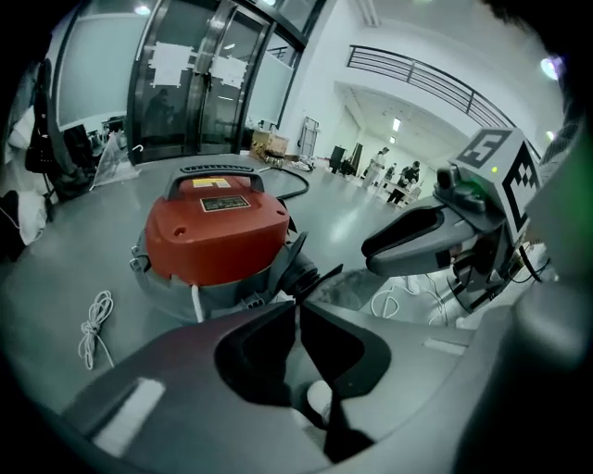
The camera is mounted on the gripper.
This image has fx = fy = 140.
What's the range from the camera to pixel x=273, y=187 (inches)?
approx. 56.0in
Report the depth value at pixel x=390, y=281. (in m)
approx. 0.806m
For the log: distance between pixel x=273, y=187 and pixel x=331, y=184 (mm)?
approx. 1393mm
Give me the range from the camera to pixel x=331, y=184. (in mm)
approx. 2426mm
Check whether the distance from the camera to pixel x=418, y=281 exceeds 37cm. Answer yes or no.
yes
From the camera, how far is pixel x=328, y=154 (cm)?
approx. 470.3cm
